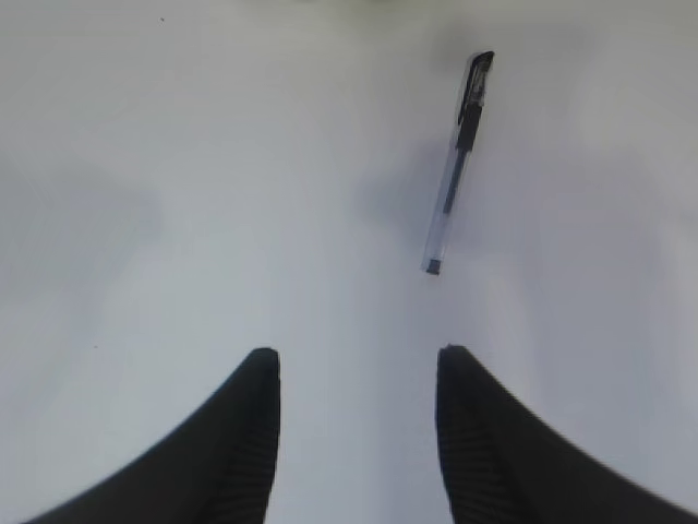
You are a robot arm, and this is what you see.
To aim the arm at the pen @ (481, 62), jog it 8 centimeters right and 6 centimeters up.
In the gripper's forward direction, the gap from the tips to the pen measures 27 centimeters.
